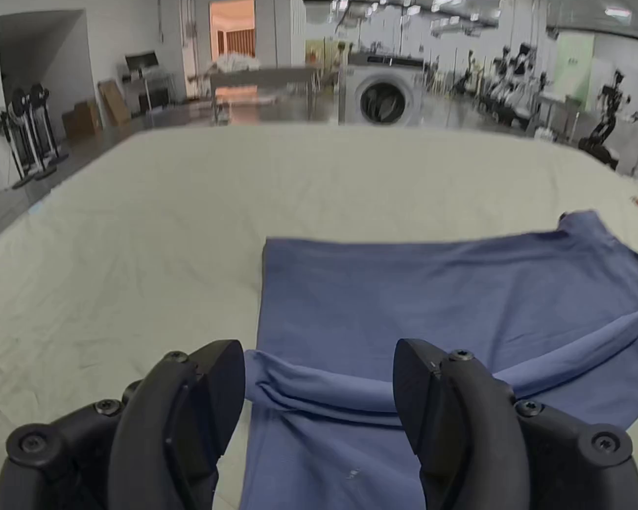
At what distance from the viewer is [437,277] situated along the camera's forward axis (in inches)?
12.08

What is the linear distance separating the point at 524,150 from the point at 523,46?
15.290 ft

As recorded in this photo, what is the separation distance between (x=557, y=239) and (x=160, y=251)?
0.58m

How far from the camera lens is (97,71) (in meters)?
3.02

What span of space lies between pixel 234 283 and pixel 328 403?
16.5 cm

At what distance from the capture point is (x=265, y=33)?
4814 millimetres

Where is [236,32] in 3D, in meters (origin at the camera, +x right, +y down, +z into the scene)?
(-1.982, -5.176, 4.870)

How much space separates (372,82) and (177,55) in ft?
17.57

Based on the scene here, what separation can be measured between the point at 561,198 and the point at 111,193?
0.99 metres

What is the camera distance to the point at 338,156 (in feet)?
1.98

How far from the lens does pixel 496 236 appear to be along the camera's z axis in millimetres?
371

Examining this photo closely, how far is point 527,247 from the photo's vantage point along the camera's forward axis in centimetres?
33.3

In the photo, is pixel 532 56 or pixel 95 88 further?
pixel 532 56

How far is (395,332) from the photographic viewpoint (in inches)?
10.01

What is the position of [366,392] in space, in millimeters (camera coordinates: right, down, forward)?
(36, 108, 198)

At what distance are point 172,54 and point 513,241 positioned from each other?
22.381 ft

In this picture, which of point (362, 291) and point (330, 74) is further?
point (330, 74)

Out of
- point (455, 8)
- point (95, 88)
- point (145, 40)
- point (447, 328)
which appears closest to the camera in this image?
point (447, 328)

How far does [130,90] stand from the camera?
4.00 metres

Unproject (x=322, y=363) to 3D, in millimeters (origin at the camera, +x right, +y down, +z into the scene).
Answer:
(3, 94, 229)

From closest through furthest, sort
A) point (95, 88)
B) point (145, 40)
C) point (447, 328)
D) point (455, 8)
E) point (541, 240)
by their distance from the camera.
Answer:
point (447, 328)
point (541, 240)
point (95, 88)
point (145, 40)
point (455, 8)

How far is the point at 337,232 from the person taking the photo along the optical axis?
378 mm

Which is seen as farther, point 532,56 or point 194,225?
point 532,56
